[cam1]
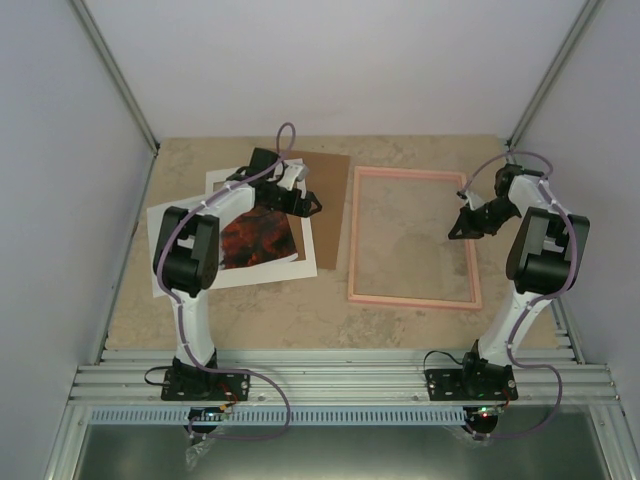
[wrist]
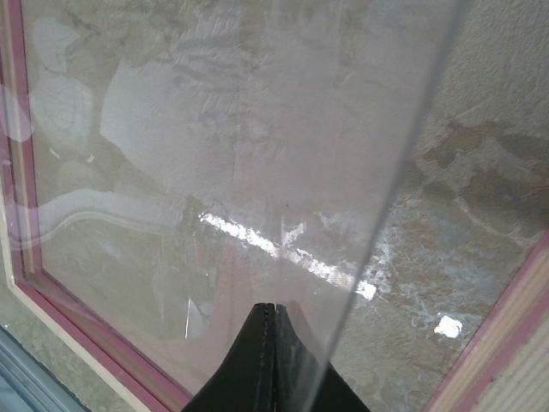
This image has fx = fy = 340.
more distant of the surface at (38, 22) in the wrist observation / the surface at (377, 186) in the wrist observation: The surface at (38, 22) in the wrist observation.
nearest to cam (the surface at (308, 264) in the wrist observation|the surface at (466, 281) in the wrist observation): The surface at (466, 281) in the wrist observation.
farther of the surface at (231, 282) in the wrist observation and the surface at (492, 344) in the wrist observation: The surface at (231, 282) in the wrist observation.
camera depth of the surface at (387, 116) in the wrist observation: 0.117 meters.
